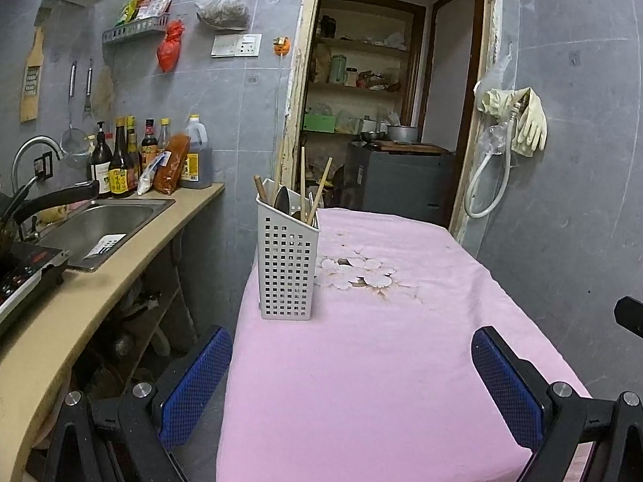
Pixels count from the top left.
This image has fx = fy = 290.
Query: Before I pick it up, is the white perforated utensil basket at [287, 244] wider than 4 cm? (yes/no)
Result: yes
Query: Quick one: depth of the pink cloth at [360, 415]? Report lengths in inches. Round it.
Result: roughly 10 in
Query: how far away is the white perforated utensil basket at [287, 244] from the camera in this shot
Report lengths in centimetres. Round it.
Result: roughly 33 cm
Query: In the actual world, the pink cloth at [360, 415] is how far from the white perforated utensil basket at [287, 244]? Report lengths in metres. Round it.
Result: roughly 0.21 m
